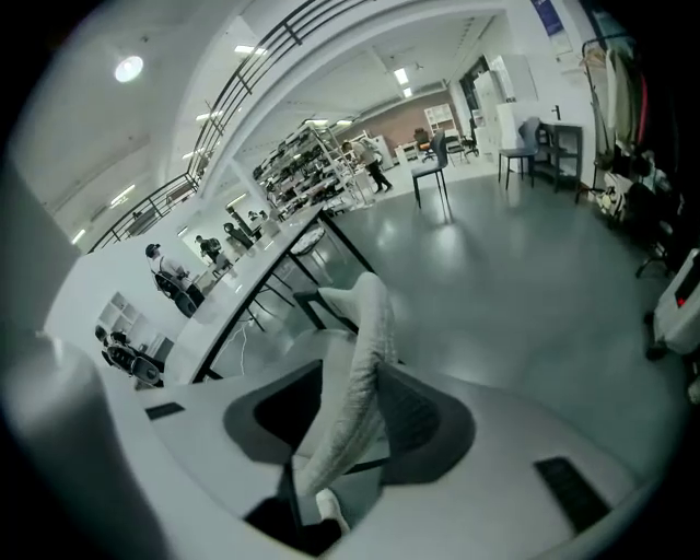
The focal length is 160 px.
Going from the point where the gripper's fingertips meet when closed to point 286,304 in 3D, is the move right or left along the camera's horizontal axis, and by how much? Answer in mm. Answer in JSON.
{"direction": "left", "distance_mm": 816}

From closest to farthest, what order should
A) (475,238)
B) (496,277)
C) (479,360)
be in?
(479,360) → (496,277) → (475,238)

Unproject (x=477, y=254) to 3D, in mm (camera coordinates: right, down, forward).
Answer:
(1091, -236, 1221)

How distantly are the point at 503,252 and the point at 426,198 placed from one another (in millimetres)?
1759

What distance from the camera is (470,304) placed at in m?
0.97

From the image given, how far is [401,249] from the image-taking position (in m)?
1.76

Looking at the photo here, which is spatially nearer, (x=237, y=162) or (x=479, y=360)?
(x=479, y=360)

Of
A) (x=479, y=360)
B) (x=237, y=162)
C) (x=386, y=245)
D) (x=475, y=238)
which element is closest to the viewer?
(x=479, y=360)

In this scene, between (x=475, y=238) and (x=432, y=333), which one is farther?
(x=475, y=238)

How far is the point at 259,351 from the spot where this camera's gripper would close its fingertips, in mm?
1933

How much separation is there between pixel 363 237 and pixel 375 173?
107.11 inches

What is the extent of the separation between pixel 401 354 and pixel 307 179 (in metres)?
3.52

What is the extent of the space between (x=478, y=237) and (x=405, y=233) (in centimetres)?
85.3

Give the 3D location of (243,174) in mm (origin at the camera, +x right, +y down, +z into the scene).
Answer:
(-2583, -2586, 3186)

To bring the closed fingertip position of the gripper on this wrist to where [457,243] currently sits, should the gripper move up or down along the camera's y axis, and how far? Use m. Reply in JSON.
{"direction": "up", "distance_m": 0.425}

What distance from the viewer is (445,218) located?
1814 millimetres

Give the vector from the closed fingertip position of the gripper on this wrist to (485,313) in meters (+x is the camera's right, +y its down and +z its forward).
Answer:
(0.861, 0.148, 0.773)

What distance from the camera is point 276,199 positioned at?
3554 mm

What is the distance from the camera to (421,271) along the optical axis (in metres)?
1.40

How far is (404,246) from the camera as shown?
5.843 ft

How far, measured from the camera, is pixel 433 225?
1809 millimetres

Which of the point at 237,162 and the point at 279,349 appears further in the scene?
the point at 237,162

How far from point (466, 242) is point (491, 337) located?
3.193 feet

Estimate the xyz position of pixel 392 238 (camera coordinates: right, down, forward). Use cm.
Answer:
(51.6, -53.2, 200.2)

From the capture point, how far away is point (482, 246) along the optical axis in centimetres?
124.1

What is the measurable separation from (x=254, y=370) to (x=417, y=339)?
5.177 feet

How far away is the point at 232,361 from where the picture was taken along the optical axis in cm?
168.5
